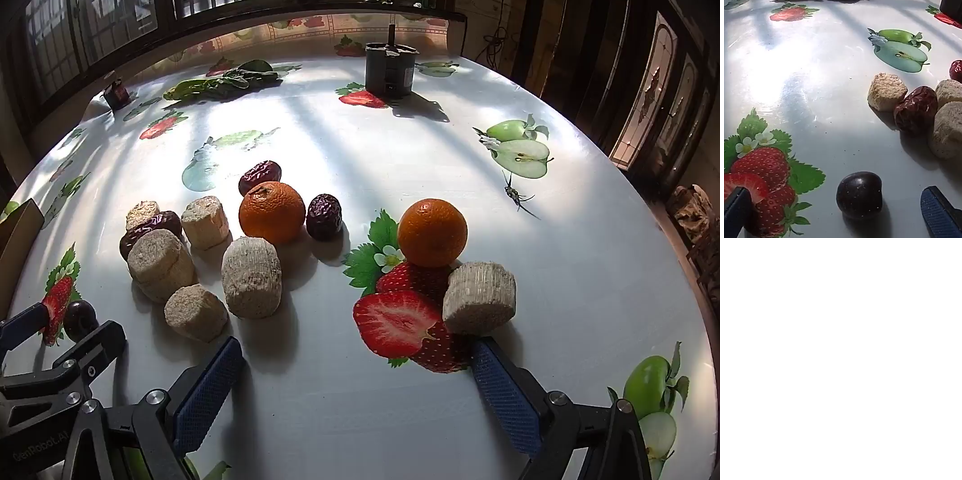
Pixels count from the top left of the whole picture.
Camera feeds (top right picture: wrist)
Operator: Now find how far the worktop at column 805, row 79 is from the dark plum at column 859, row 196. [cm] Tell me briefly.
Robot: Somewhere around 11.3 cm.
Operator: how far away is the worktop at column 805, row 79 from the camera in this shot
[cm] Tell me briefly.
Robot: 16.7 cm, roughly.
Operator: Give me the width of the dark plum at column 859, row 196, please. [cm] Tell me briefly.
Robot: 2.3 cm wide.
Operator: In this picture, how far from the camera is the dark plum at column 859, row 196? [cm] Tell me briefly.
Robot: It's 9.2 cm away.
